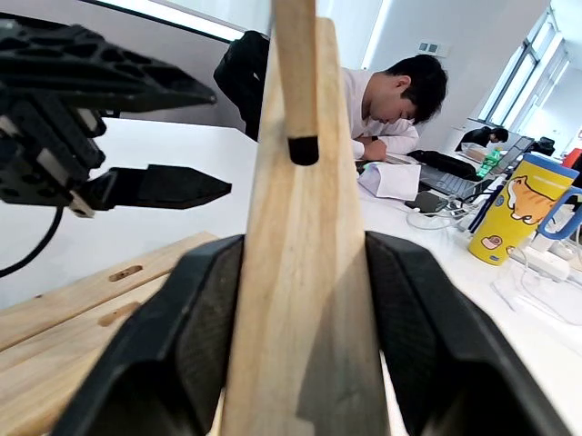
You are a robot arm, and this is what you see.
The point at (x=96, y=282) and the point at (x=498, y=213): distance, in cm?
about 62.4 centimetres

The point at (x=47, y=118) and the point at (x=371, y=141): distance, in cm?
about 103.0 centimetres

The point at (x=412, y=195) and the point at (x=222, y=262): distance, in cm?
about 71.0 centimetres

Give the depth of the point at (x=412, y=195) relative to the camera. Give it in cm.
about 70.4 centimetres

